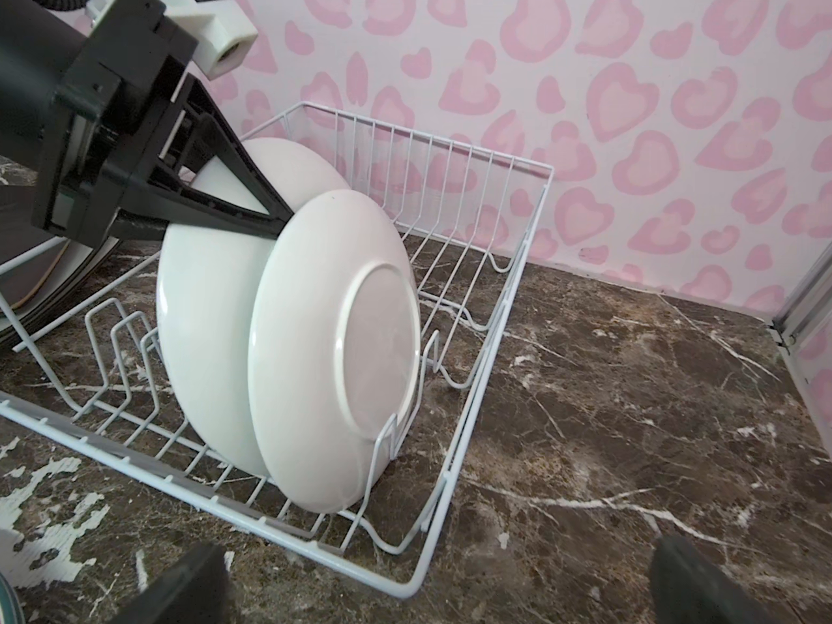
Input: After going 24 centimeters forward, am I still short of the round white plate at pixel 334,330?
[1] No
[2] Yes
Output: 1
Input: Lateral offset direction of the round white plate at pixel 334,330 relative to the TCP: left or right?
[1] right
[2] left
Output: 2
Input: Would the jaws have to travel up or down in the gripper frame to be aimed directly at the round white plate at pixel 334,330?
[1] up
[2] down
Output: 2
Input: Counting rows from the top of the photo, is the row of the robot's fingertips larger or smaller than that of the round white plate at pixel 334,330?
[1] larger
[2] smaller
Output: 1
